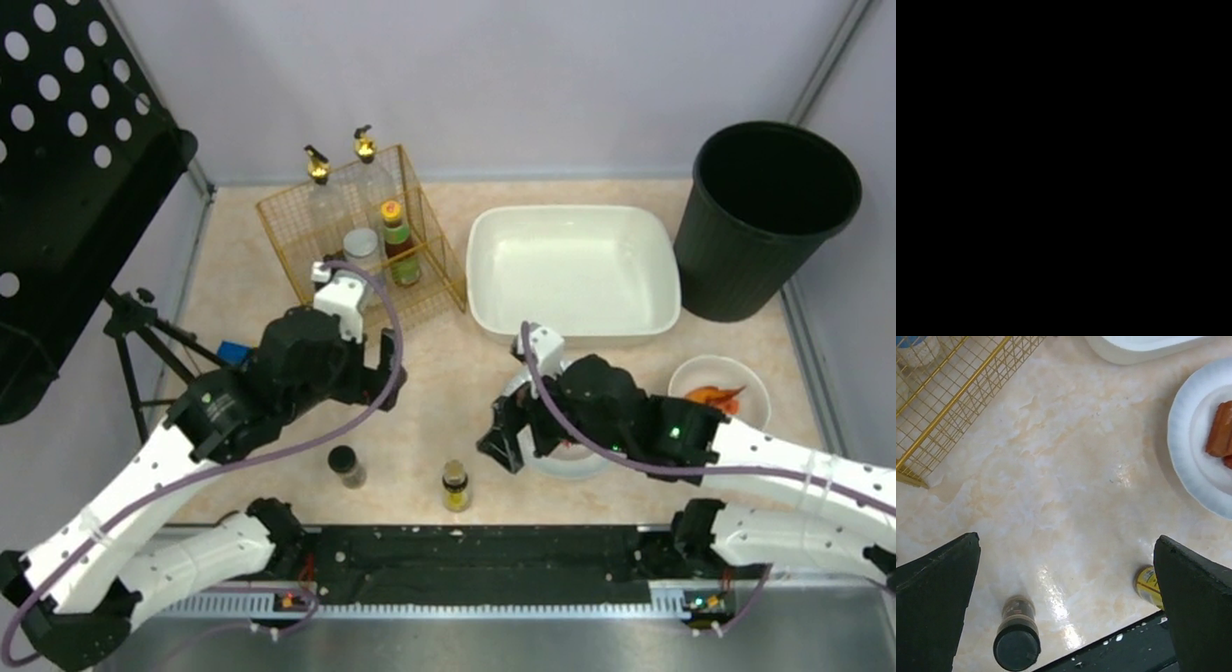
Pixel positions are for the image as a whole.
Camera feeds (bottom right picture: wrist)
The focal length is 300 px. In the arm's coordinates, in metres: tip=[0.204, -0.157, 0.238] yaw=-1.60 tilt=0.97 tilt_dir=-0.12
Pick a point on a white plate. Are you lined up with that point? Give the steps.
White plate: pixel (1203, 470)
Where the gripper would land, going straight down: (1040, 537)
Error right in the image ≈ 0.210 m
Error up in the image ≈ 0.086 m
Image right, in the arm's axes = (cos(yaw), sin(yaw)) = (cos(-1.60), sin(-1.60)) = (-0.029, -1.000)
Image up, in the arm's axes = (-sin(yaw), cos(yaw)) = (1.000, -0.029)
Move = error right × image right + error up × image up = 0.210 × (-0.029, -1.000) + 0.086 × (1.000, -0.029) = (0.080, -0.212) m
New position = tip + move = (0.204, -0.157) + (0.080, -0.212) = (0.284, -0.369) m
Distance to move = √(0.080² + (-0.212)²) = 0.227 m
Lined up (within 0.02 m)? 0.227 ≥ 0.02, so no
